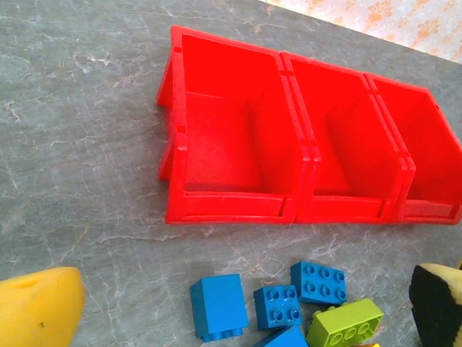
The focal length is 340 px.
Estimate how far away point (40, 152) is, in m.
0.284
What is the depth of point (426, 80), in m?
0.663
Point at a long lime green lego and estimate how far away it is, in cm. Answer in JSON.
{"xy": [338, 328], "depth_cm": 26.9}
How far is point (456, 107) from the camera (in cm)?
65.3
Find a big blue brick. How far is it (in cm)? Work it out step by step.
Position in the image: (219, 306)
Edges: (212, 276), (223, 338)
Span in the image = √((223 − 212)² + (338 − 276)²) = 63 px
Actual span ≈ 4.6 cm
Depth = focal length × actual span ÷ span in the image = 340 × 4.6 ÷ 63 = 24.8 cm
